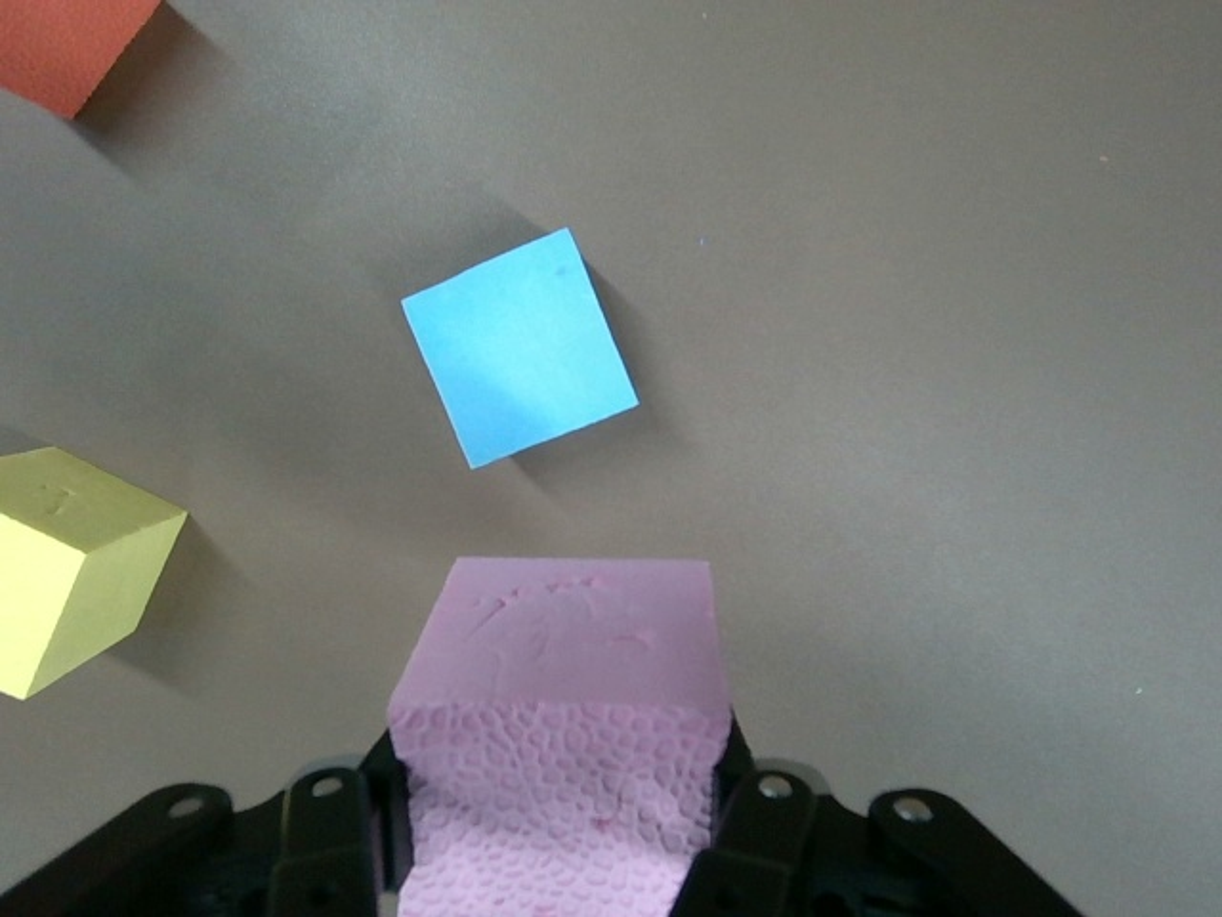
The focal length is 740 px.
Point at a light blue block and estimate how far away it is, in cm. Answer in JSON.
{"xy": [516, 342], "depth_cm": 24.1}
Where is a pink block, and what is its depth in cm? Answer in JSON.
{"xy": [562, 698], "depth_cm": 12.4}
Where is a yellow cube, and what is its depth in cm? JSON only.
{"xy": [86, 539], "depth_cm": 25.4}
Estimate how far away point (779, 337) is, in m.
0.297
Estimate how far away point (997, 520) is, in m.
0.309
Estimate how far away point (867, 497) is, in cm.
30.7
